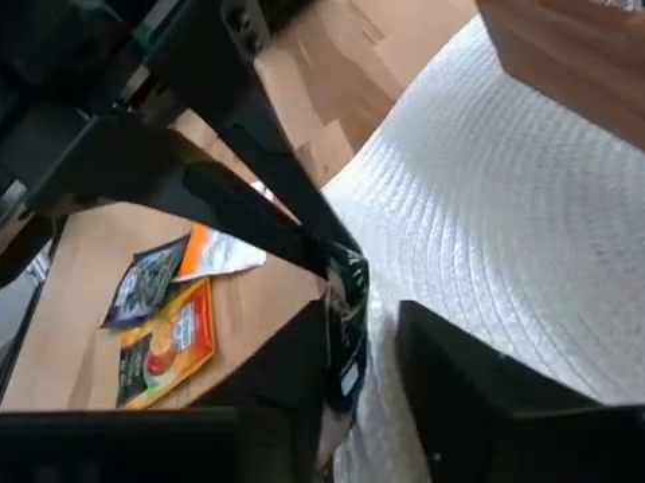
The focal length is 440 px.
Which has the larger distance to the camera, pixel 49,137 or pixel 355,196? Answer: pixel 355,196
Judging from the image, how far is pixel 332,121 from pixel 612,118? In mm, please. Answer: 168
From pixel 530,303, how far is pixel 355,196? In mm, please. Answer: 108
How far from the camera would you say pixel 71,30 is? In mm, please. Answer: 98
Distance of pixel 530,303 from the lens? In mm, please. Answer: 143
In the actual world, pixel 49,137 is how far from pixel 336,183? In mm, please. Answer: 158
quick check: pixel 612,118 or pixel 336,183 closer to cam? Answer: pixel 612,118
